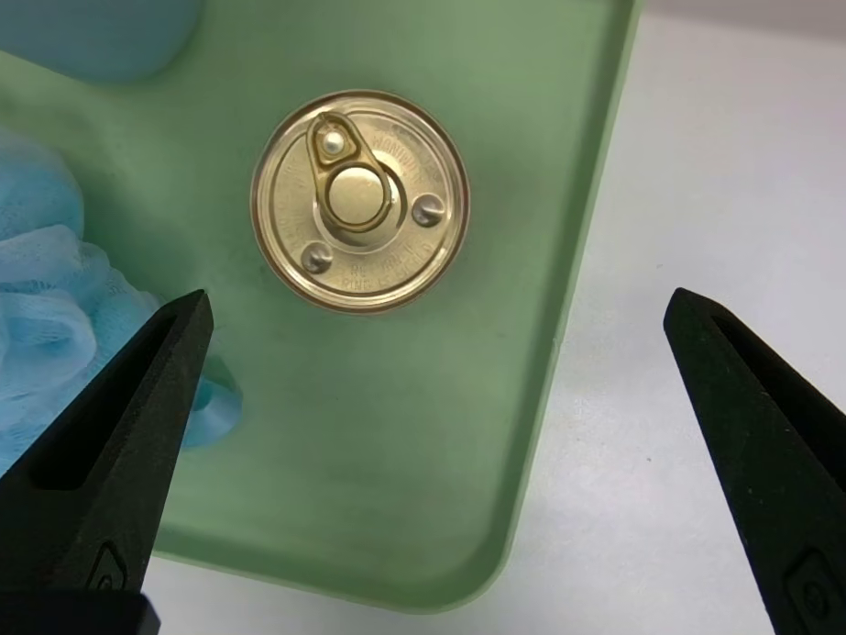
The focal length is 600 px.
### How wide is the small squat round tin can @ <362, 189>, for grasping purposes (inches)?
About 2.6 in, judging by the image.

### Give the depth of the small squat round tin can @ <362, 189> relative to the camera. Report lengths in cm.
The small squat round tin can @ <362, 189> sits about 17.8 cm away.

